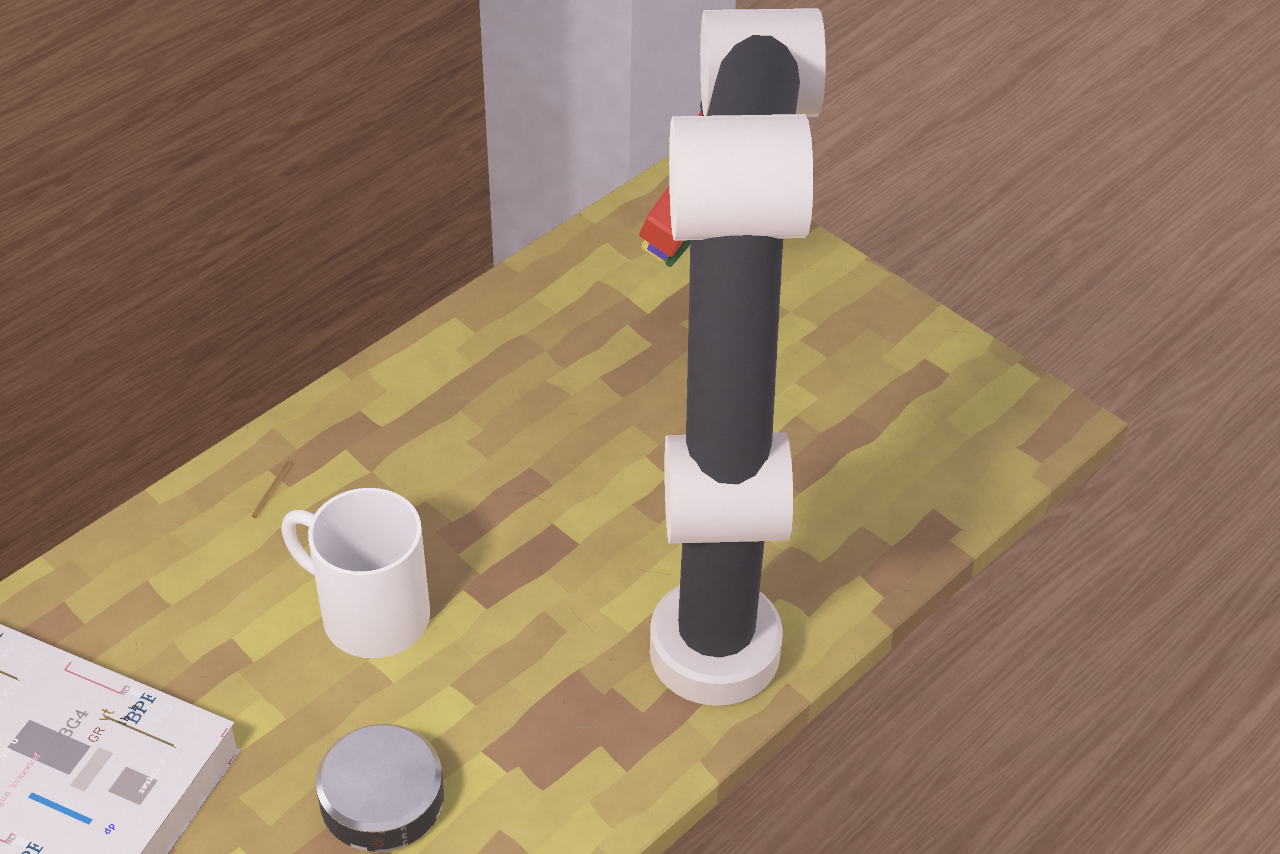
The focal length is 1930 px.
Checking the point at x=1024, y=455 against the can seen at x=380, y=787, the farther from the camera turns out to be the point at x=1024, y=455.
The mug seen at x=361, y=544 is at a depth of 5 ft.
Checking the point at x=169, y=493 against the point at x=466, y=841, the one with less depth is the point at x=466, y=841.
